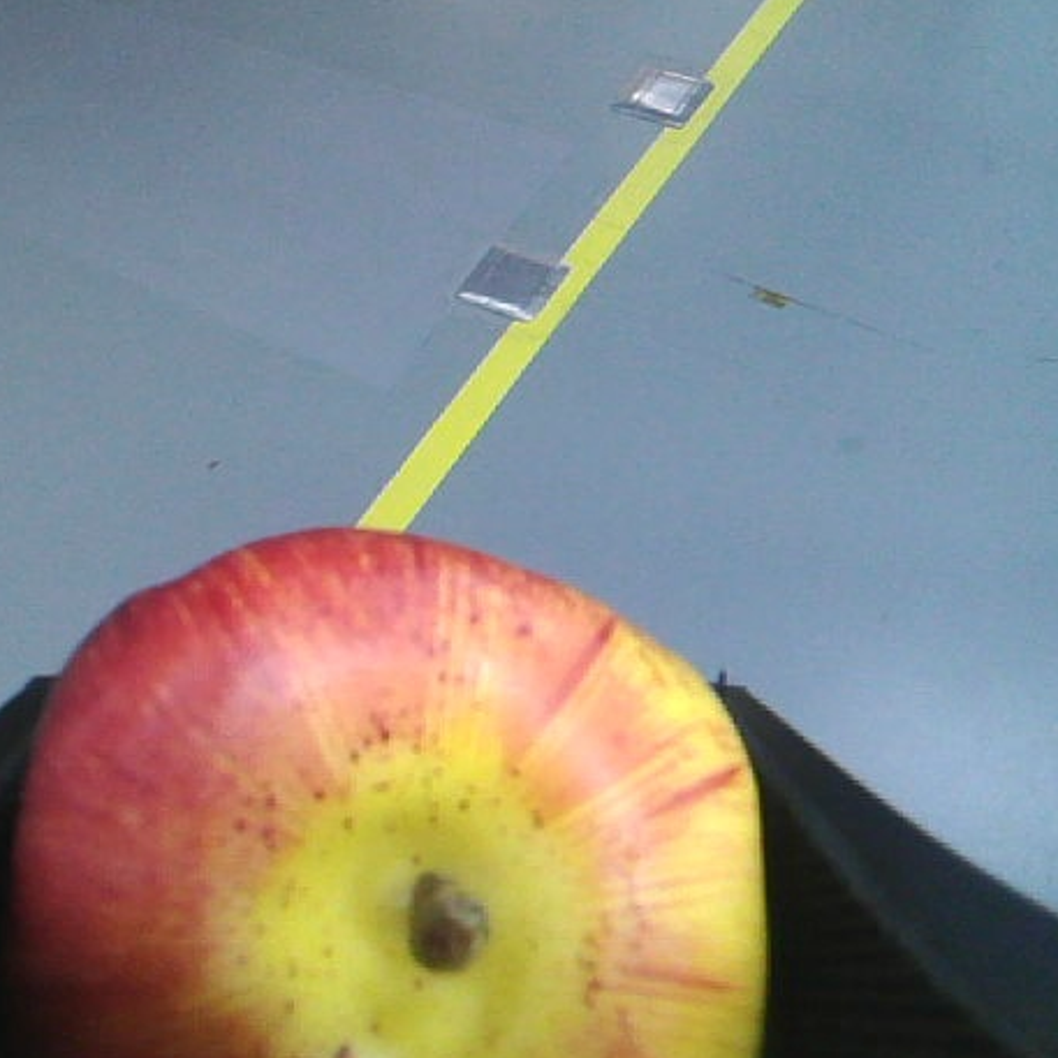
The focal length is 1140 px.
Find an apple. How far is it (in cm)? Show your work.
Position in the image: (373, 802)
Edge pixels: (21, 798), (755, 798)
Size in the image = 755 − 21 = 734 px
Actual size ≈ 6.2 cm
Distance from the camera = focal length × actual size / size in the image = 1140 × 6.2 / 734 = 9.6 cm
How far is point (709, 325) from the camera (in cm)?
148.5
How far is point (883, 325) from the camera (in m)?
1.450
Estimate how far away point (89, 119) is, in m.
1.931
